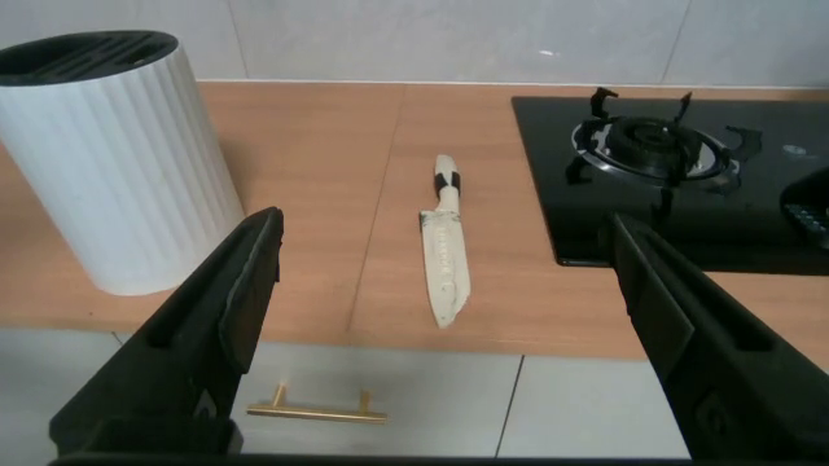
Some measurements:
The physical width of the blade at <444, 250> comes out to 40 mm.
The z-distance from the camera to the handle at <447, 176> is 502 mm.
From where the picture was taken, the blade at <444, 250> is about 418 mm away.
